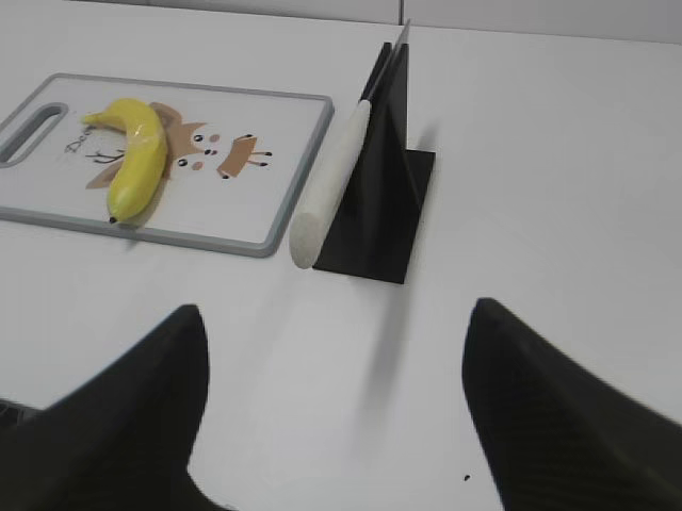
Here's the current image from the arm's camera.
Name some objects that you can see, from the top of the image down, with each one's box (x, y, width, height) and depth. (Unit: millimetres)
- knife with white handle: [289, 20, 121, 249], 274 mm
- white cutting board: [0, 75, 334, 182], 538 mm
- yellow banana: [81, 98, 86, 126], 460 mm

